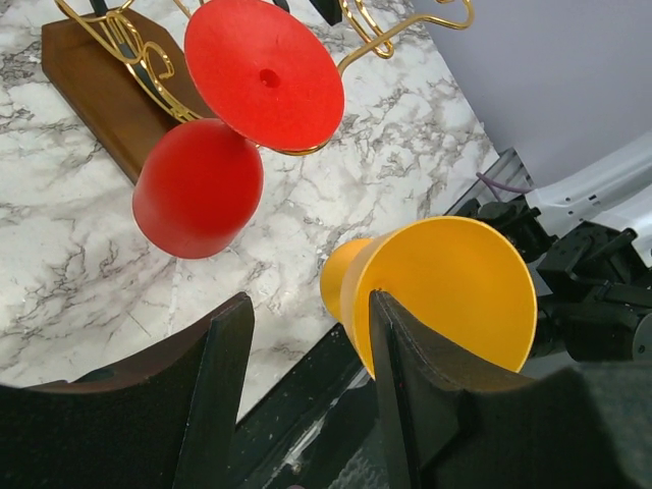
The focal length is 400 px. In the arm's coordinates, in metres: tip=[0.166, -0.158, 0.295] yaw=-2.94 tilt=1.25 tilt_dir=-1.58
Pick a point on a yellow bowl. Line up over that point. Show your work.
Yellow bowl: pixel (448, 290)
Spot straight below the gripper: (158, 346)
Error right in the image ≈ 0.086 m
Error up in the image ≈ 0.014 m
Image right, in the arm's axes = (cos(yaw), sin(yaw)) = (cos(-2.94), sin(-2.94)) = (-0.980, -0.200)
Image up, in the arm's axes = (-sin(yaw), cos(yaw)) = (0.200, -0.980)
Move = error right × image right + error up × image up = 0.086 × (-0.980, -0.200) + 0.014 × (0.200, -0.980) = (-0.081, -0.031) m
New position = tip + move = (0.166, -0.158) + (-0.081, -0.031) = (0.085, -0.189) m
Length of the move = √((-0.081)² + (-0.031)²) = 0.087 m
Lined up before moving (within 0.02 m)? 0.087 ≥ 0.02, so no
